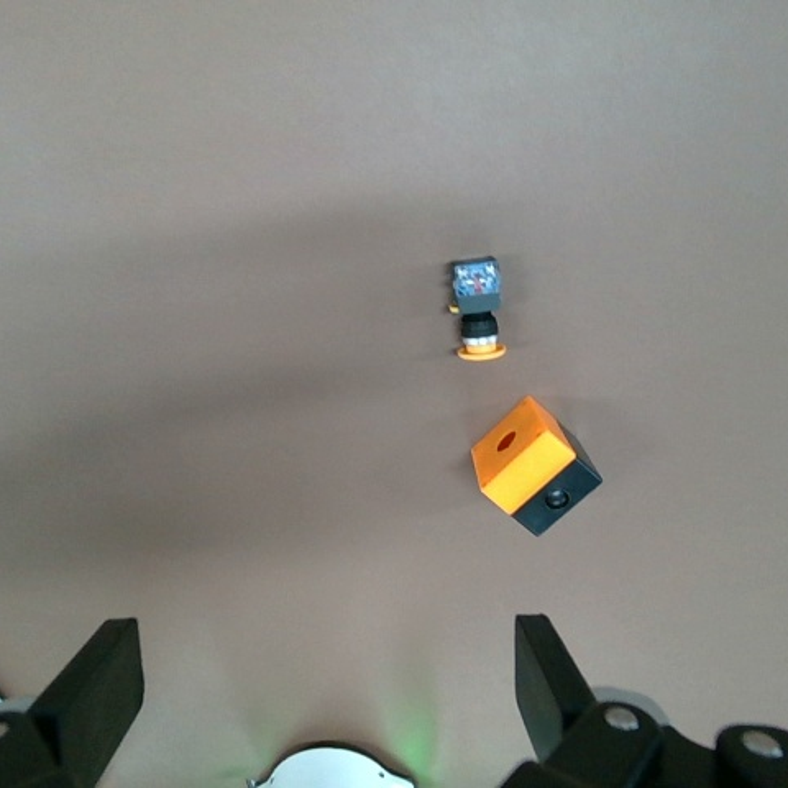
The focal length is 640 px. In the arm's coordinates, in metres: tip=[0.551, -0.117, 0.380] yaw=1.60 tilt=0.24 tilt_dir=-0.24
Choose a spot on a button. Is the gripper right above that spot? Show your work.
Button: at (557, 498)
Going straight down, the gripper lands at: (381, 309)
Offset right in the image ≈ 0.139 m
Offset up in the image ≈ -0.135 m
Image right, in the arm's axes = (cos(yaw), sin(yaw)) = (cos(1.60), sin(1.60)) = (-0.029, 1.000)
Image up, in the arm's axes = (-sin(yaw), cos(yaw)) = (-1.000, -0.029)
Move = offset right × image right + offset up × image up = 0.139 × (-0.029, 1.000) + (-0.135) × (-1.000, -0.029) = (0.131, 0.143) m
Target = tip + move = (0.551, -0.117) + (0.131, 0.143) = (0.682, 0.026) m
Distance to move = √(0.131² + 0.143²) = 0.194 m
Lined up (within 0.02 m)? 0.194 ≥ 0.02, so no
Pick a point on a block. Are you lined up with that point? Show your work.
Block: at (534, 465)
Going straight down, the gripper lands at: (381, 309)
Offset right in the image ≈ 0.118 m
Offset up in the image ≈ -0.105 m
Image right, in the arm's axes = (cos(yaw), sin(yaw)) = (cos(1.60), sin(1.60)) = (-0.029, 1.000)
Image up, in the arm's axes = (-sin(yaw), cos(yaw)) = (-1.000, -0.029)
Move = offset right × image right + offset up × image up = 0.118 × (-0.029, 1.000) + (-0.105) × (-1.000, -0.029) = (0.102, 0.121) m
Target = tip + move = (0.551, -0.117) + (0.102, 0.121) = (0.653, 0.004) m
Distance to move = √(0.102² + 0.121²) = 0.158 m
Lined up (within 0.02 m)? 0.158 ≥ 0.02, so no
